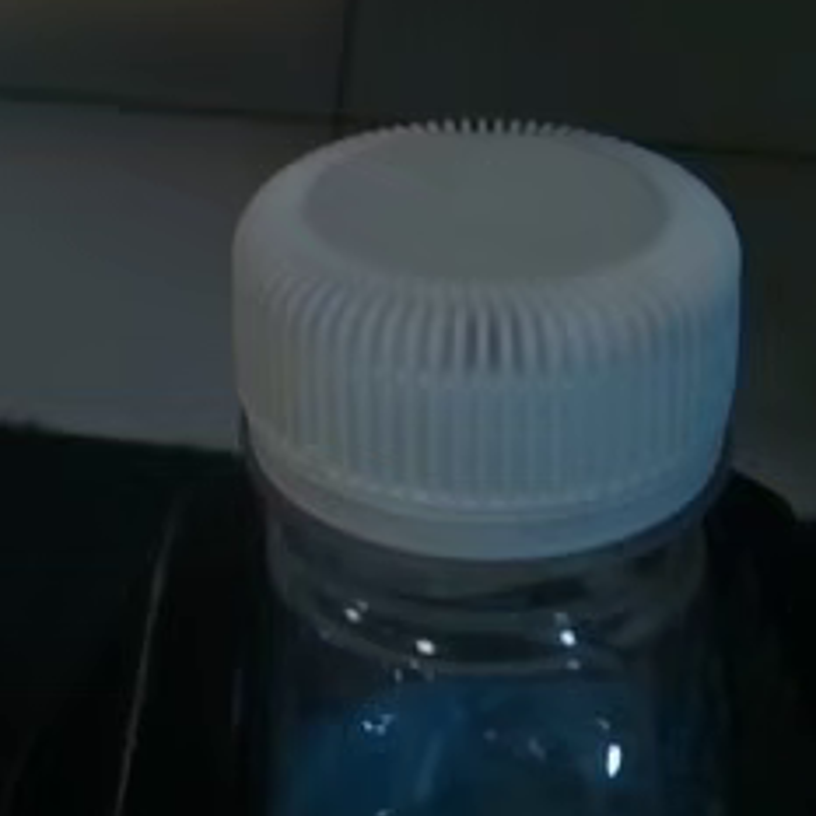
teleop here, will the white ribbed cap fit between the pads at 6 cm open?
Yes.
distance from camera to the white ribbed cap, in centimeters?
6.8 cm.
